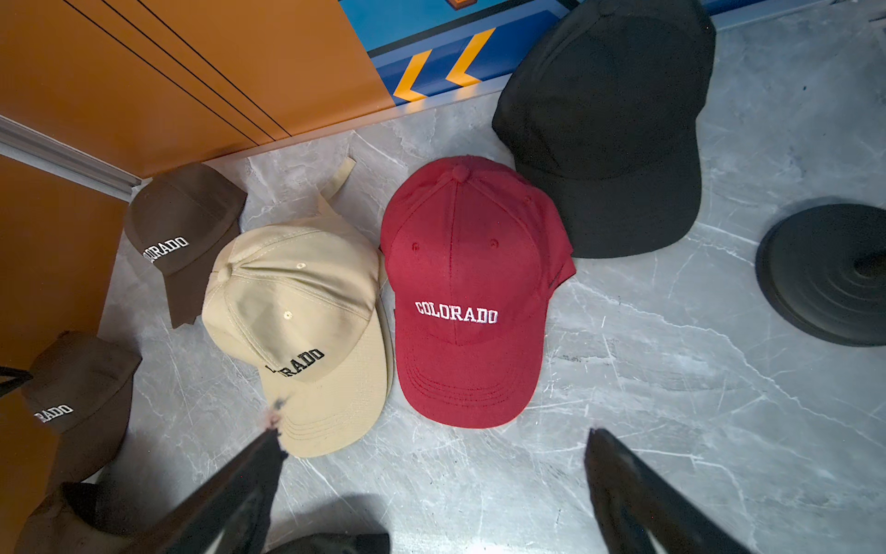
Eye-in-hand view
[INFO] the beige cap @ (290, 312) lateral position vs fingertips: Left by 15.0 centimetres
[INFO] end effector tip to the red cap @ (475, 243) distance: 18.3 centimetres
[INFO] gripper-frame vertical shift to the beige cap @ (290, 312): Down by 9.3 centimetres
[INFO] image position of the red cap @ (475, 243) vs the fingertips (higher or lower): Higher
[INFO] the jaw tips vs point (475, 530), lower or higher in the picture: Higher
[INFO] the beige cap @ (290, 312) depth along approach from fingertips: 20.7 centimetres
